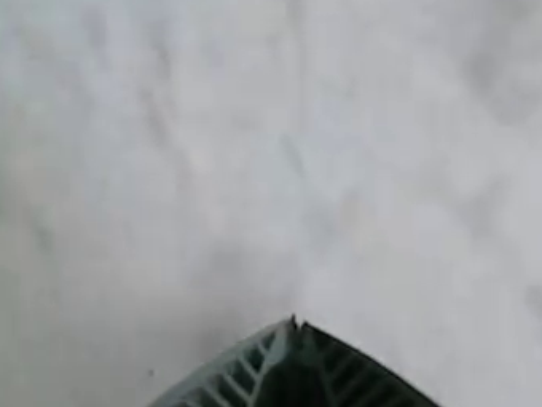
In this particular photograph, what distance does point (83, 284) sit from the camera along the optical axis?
0.154 metres

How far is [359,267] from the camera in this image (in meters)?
0.140

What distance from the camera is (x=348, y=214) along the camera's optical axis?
0.142m

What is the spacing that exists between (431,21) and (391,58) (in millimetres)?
11

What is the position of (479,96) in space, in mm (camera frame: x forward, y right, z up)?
(139, 41, 21)

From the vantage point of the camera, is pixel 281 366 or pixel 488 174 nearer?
pixel 281 366

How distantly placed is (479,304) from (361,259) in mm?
24

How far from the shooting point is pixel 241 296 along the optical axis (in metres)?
0.145

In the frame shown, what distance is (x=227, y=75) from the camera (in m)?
0.154

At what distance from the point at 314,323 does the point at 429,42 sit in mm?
61

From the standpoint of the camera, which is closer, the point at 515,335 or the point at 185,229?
the point at 515,335

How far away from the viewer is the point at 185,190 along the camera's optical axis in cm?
15.2

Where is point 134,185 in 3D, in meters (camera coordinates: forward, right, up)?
(0.155, -0.029, 0.004)

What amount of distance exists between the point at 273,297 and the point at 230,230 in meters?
0.016

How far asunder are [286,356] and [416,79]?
63mm

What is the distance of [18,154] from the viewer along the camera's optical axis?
16.4 cm

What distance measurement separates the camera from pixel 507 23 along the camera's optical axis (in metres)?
0.140

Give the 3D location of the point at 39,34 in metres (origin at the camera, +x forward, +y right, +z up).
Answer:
(0.168, -0.051, 0.038)

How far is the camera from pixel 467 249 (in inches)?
5.31

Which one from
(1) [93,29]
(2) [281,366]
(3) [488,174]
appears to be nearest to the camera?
(2) [281,366]

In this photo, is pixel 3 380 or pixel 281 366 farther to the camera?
pixel 3 380

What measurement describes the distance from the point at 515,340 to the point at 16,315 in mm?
102

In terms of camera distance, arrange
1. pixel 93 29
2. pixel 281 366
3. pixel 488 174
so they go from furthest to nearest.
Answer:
pixel 93 29 > pixel 488 174 > pixel 281 366
